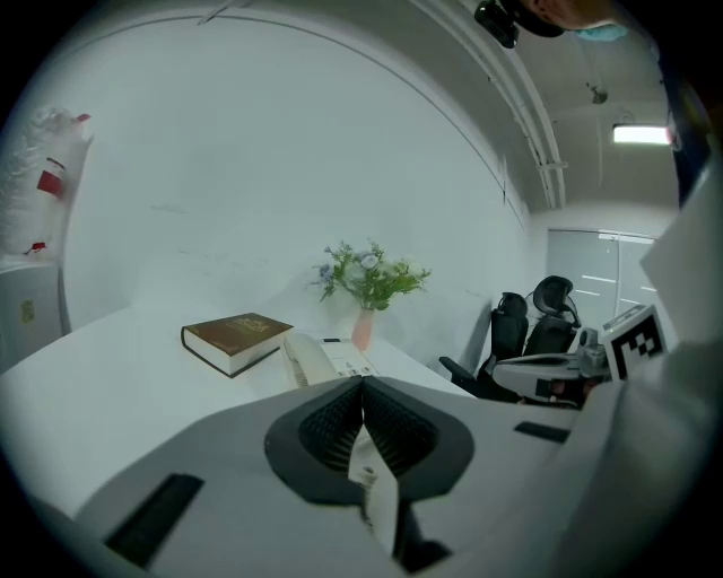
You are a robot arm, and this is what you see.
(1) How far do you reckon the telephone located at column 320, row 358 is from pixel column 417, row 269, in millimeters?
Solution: 291 mm
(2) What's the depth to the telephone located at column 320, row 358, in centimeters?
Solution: 24.5 cm
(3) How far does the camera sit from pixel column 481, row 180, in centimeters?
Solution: 99.4 cm
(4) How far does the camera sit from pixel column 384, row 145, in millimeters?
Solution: 590 mm
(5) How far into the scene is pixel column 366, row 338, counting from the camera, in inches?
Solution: 20.2 in
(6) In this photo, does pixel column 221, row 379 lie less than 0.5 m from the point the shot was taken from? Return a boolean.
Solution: True
